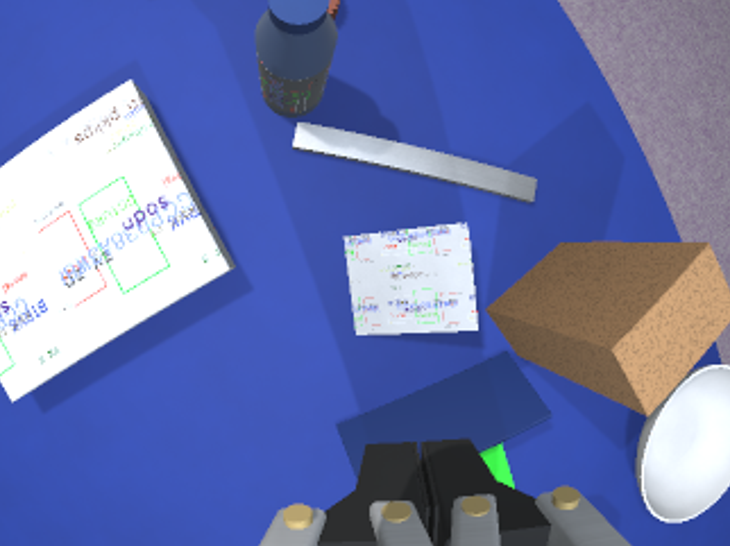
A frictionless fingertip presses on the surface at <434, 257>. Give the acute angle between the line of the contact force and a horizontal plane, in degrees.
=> 57 deg
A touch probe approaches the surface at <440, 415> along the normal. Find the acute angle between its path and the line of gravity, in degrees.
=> 55 deg
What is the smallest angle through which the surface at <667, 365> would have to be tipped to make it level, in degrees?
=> 0 deg
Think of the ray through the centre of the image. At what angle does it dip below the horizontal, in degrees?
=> 81 deg
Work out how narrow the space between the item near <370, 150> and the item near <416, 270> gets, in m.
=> 0.034 m
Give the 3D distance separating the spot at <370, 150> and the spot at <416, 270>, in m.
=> 0.095 m
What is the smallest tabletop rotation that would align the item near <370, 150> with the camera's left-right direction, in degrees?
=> 11 deg
